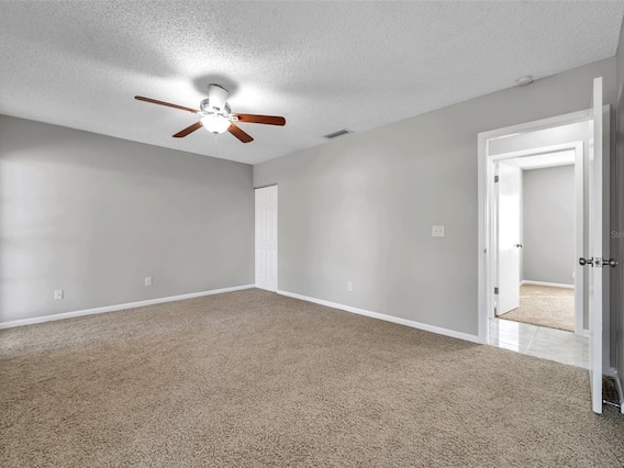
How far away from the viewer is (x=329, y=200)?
4696mm

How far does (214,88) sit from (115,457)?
2.75 m

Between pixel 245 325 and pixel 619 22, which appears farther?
pixel 245 325

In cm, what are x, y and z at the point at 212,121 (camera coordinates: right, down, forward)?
(-92, -103, 277)

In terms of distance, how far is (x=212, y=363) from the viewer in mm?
2609

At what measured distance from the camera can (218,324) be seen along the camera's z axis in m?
3.69

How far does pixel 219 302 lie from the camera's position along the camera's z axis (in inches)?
189

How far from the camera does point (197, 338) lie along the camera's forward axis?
3.19 m

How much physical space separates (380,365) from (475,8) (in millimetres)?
2628

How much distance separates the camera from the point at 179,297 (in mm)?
5007

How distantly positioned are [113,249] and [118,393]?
2830 mm

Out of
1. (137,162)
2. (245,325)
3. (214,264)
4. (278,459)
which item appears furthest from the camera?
(214,264)

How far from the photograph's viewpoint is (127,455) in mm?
1513

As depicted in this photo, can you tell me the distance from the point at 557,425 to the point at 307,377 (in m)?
1.56

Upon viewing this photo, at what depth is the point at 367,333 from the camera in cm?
344

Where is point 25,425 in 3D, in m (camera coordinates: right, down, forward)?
(-1.69, 1.13, 1.73)

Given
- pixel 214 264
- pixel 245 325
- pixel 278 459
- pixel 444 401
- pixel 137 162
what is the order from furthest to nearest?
pixel 214 264 > pixel 137 162 > pixel 245 325 > pixel 444 401 > pixel 278 459

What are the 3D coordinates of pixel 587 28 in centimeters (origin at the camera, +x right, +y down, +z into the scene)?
(185, -139, 214)

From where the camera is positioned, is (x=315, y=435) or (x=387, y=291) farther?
(x=387, y=291)

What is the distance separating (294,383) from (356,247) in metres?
2.38

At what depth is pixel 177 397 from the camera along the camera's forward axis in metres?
2.07

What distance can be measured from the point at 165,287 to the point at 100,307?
91cm

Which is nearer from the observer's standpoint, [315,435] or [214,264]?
[315,435]
